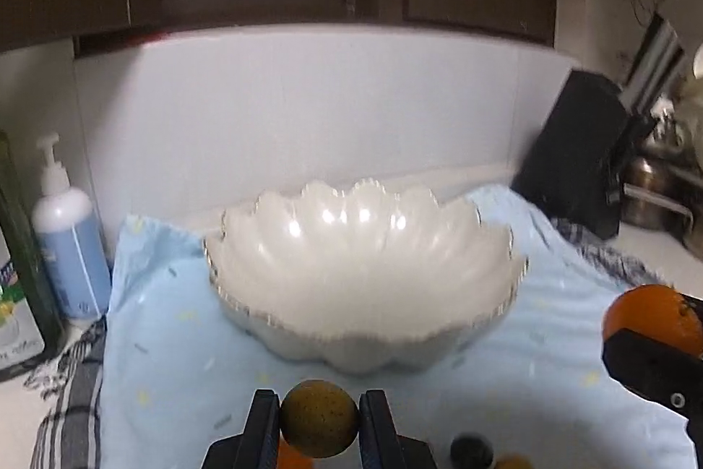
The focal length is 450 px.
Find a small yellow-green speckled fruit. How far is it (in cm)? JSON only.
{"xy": [317, 412], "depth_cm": 11.6}
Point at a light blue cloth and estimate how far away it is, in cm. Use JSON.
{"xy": [534, 386], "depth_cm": 32.2}
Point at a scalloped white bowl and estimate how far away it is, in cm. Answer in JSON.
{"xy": [361, 279], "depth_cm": 45.4}
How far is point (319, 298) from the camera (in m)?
0.425
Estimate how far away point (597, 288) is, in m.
0.439
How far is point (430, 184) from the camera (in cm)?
58.5
